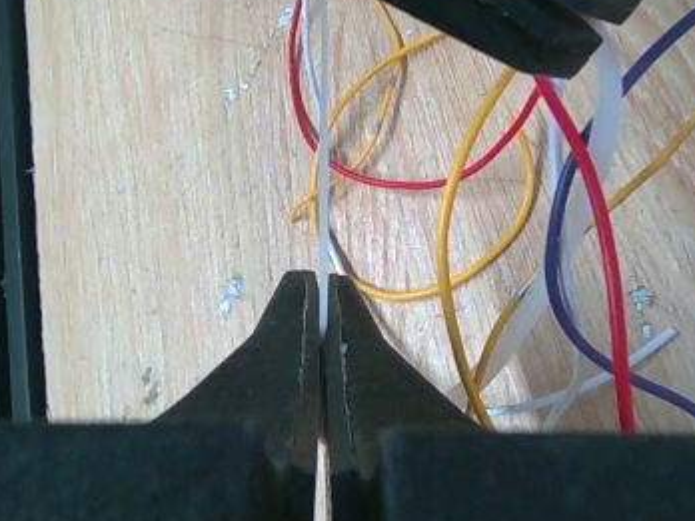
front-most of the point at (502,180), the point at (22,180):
the point at (502,180)
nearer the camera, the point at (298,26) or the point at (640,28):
the point at (640,28)
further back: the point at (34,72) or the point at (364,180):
the point at (34,72)
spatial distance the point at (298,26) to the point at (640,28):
4 in
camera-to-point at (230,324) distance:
9 in
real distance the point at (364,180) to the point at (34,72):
6 in
